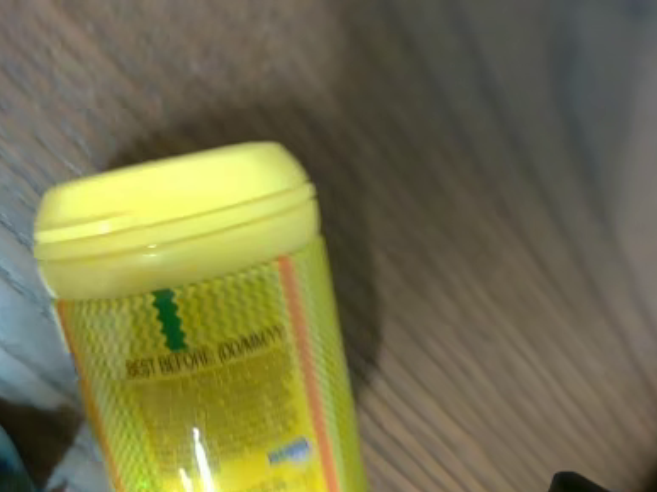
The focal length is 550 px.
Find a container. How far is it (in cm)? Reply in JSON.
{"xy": [182, 255], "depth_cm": 9.1}
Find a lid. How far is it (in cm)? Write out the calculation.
Position in the image: (155, 202)
Edges: (36, 231), (302, 168)
Span in pixels = √((302 − 36)² + (231 − 168)²) = 273 px
True span ≈ 4.9 cm
Depth = focal length × true span / span in pixels = 550 × 4.9 / 273 = 9.9 cm
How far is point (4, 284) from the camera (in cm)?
13.6
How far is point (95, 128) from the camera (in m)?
0.135
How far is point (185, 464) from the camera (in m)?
0.101
